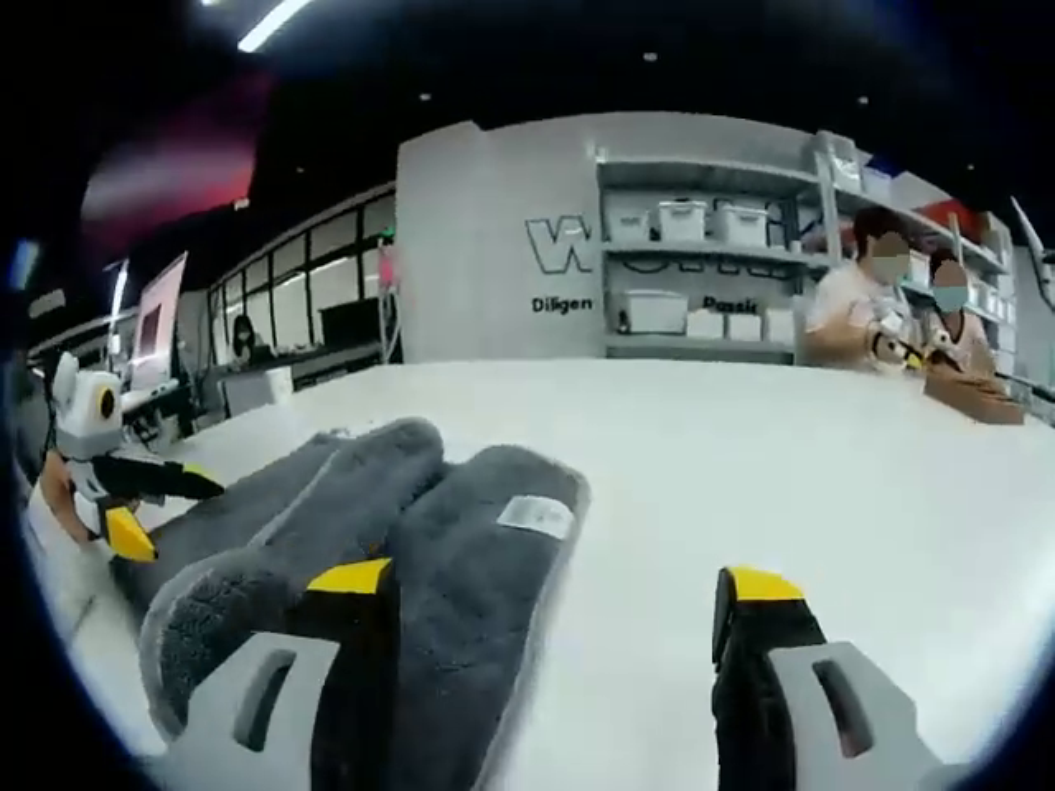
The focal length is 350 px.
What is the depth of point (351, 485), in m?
0.26
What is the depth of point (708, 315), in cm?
191.1
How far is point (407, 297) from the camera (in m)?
2.63
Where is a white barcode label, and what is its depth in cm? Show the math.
Position in the image: (529, 511)
Edges: (507, 506), (572, 523)
Size in pixels = √((572 - 507)² + (523 - 506)²) = 67 px
True size ≈ 4.8 cm
Depth = focal length · true size / size in pixels = 350 · 4.8 / 67 = 25.1 cm
